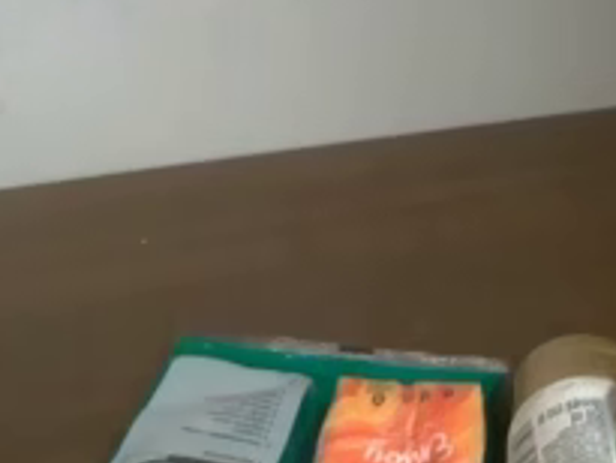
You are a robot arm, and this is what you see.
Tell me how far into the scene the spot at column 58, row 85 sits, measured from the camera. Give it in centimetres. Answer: 59.2 centimetres.
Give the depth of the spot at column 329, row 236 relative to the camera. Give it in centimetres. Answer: 52.3 centimetres.
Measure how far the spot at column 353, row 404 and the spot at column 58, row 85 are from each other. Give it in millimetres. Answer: 343 millimetres.
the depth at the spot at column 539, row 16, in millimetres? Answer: 614 millimetres.
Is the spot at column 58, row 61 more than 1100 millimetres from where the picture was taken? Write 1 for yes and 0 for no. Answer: 0
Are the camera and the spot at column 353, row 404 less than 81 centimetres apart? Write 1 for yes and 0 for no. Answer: 1
